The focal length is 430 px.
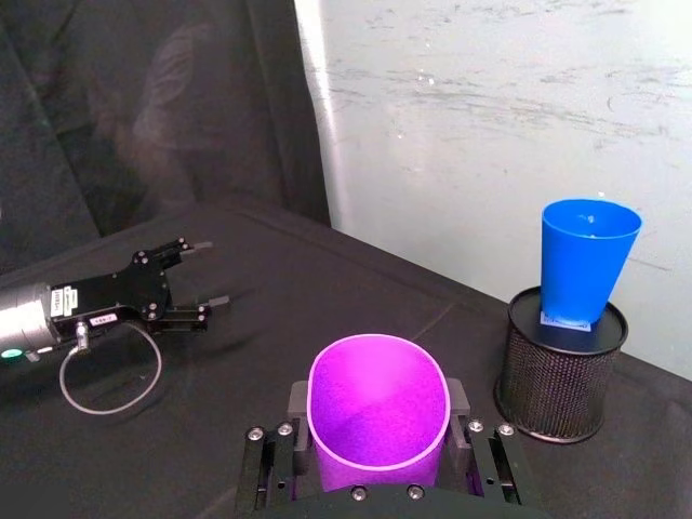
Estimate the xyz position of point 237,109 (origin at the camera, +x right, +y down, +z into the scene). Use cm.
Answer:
(-21.3, -29.7, 83.7)

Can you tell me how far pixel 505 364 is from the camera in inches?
13.91

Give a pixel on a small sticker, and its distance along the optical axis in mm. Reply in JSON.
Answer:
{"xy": [103, 320], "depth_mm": 381}

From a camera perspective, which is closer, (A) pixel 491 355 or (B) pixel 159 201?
(A) pixel 491 355

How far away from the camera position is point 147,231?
0.770 metres

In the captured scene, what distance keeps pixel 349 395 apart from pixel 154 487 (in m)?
0.269

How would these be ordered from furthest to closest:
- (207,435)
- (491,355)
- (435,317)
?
(435,317)
(491,355)
(207,435)

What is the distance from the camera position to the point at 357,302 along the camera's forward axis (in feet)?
1.736

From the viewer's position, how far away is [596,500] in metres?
0.301

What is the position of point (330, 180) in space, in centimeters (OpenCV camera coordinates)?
(-3.9, -20.9, 111.2)

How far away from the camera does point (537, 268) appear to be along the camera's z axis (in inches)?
29.56

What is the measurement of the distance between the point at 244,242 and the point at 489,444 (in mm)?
602

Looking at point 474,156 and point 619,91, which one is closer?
point 619,91

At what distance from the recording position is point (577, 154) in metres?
0.617

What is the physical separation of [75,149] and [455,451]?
78.7 cm

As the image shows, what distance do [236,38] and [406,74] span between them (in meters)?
0.322

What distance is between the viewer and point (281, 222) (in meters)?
0.745

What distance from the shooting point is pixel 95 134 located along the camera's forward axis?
0.725 meters
